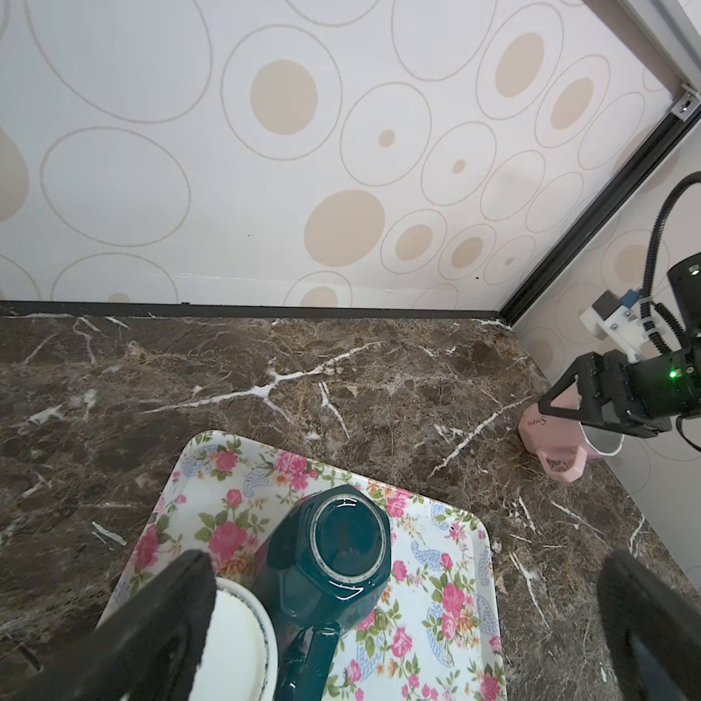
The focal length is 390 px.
Along the image's vertical axis, the floral tray @ (423, 648) is displaced from the pink mug @ (564, 441) in this direction: down.
The teal mug @ (322, 561) is out of line with the gripper, and to fix that it must be moved in the image to the right.
To be in the horizontal centre of the wrist-camera image, the pink mug @ (564, 441) would need to be nudged to the left.
Carrying the pink mug @ (564, 441) to the floral tray @ (423, 648) means a horizontal move to the left in the frame.
